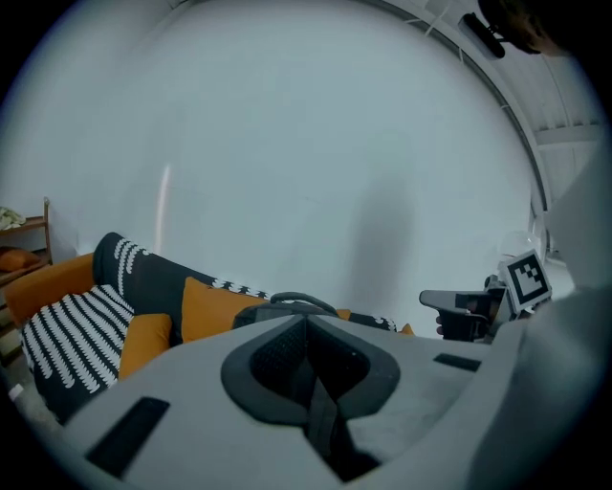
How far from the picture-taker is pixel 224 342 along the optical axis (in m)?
0.064

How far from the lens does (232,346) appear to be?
0.060 meters

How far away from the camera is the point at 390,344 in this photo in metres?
0.060

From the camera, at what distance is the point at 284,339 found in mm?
81

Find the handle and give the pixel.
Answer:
(295, 301)

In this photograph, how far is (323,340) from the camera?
8.3 cm

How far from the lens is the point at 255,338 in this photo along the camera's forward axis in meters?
0.072
